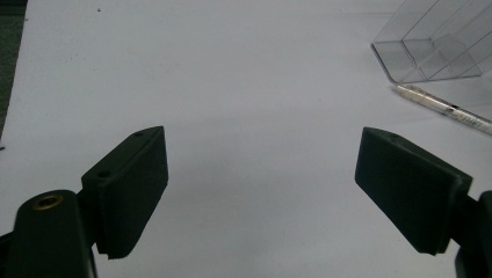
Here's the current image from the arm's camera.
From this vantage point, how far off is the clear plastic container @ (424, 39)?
~0.290 meters
